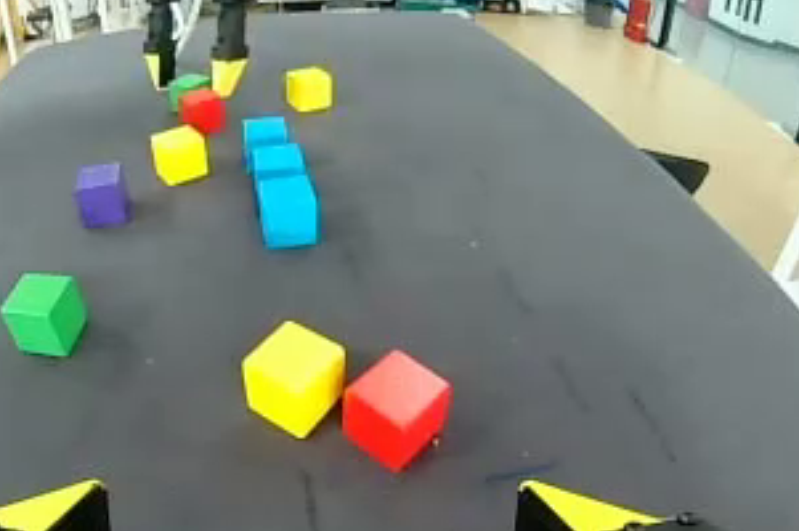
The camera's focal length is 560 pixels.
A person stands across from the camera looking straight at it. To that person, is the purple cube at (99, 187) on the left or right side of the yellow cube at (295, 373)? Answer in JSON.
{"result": "right"}
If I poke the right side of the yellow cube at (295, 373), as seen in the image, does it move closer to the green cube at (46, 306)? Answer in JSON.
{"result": "yes"}
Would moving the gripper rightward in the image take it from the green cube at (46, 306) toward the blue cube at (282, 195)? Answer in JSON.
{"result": "yes"}
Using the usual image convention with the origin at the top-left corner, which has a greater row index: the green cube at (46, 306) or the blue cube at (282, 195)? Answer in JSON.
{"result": "the green cube"}
